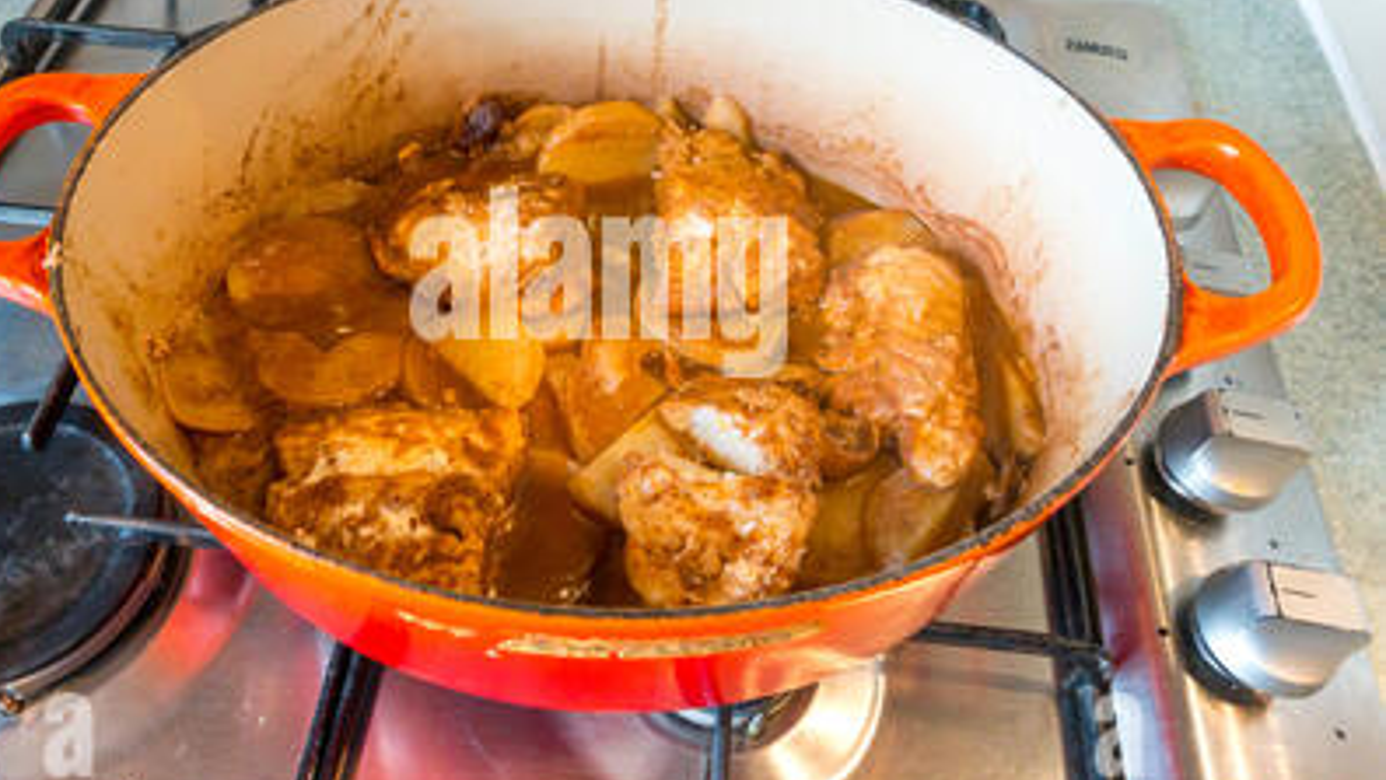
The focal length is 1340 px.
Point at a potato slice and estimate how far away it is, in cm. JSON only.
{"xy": [302, 274], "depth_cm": 41.7}
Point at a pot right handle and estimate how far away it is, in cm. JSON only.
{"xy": [1268, 218], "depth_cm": 33.5}
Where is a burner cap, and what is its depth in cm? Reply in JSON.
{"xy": [1, 550], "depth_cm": 36.9}
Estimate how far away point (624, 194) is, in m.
0.448
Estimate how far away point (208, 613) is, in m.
0.367
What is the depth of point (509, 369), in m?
0.398
